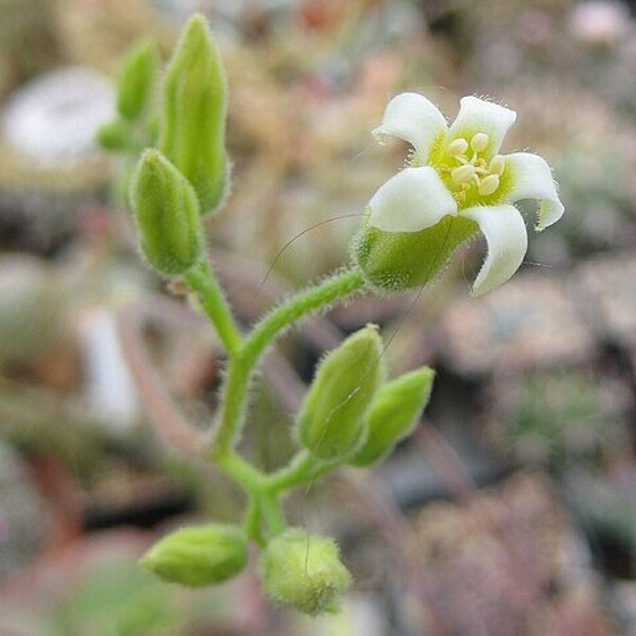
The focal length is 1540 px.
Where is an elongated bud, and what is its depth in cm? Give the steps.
Pixel: (196, 113)
Edges: (191, 20), (202, 211)
Size in pixels = √((202 - 191)² + (211 - 20)²) = 191 px
Physical size ≈ 1.1 cm
Distance from the camera = focal length × physical size / size in pixels = 1540 × 1.1 / 191 = 8.9 cm
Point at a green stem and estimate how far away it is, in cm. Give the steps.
Pixel: (263, 342)
Edges: (210, 453), (346, 269)
Size in pixels = √((346 - 210)² + (453 - 269)²) = 229 px
Physical size ≈ 1.3 cm
Distance from the camera = focal length × physical size / size in pixels = 1540 × 1.3 / 229 = 8.7 cm
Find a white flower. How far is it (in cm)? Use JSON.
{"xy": [464, 180], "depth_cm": 7.8}
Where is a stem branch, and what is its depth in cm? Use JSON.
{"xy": [215, 305], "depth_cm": 9.0}
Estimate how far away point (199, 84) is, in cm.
9.2
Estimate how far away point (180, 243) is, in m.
0.087
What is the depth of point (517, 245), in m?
0.075
